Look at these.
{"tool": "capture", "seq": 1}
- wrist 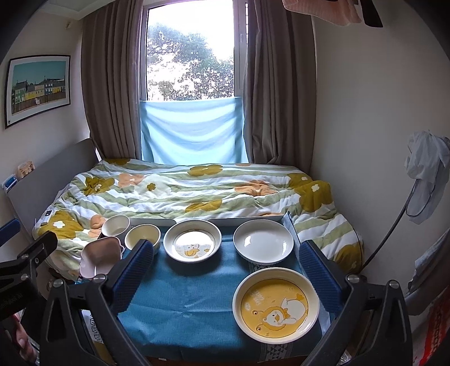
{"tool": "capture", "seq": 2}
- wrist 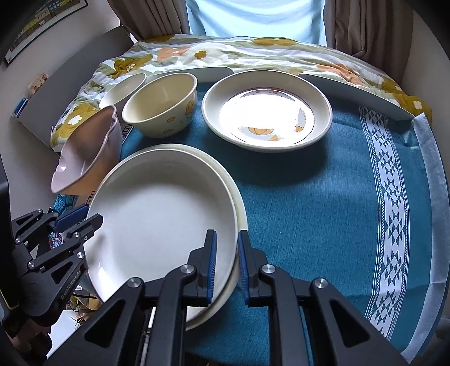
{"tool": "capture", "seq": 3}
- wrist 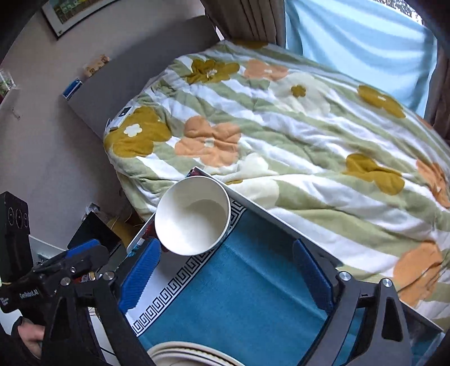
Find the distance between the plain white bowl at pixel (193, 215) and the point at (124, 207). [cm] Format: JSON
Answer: {"answer_cm": 105.5}
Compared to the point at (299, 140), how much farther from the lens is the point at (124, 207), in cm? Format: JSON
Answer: {"answer_cm": 54.7}
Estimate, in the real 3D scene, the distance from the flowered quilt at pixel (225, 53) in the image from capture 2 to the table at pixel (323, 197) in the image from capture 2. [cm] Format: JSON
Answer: {"answer_cm": 88.4}
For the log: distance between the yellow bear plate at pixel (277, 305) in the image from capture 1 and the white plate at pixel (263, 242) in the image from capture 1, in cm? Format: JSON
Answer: {"answer_cm": 22.6}
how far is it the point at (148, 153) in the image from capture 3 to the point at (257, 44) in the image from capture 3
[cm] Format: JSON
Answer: {"answer_cm": 102.2}
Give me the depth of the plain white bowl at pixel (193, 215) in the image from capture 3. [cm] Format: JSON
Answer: {"answer_cm": 25.9}
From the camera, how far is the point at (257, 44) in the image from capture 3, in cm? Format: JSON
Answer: {"answer_cm": 84.1}
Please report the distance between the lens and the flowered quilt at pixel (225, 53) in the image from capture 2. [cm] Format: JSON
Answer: {"answer_cm": 68.1}
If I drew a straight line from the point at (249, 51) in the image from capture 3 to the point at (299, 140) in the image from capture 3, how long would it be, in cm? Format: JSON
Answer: {"answer_cm": 76.4}
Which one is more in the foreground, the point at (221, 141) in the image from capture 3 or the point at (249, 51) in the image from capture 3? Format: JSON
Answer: {"answer": "point at (221, 141) in the image from capture 3"}
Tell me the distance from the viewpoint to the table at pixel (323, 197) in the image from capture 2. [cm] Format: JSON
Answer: {"answer_cm": 17.0}
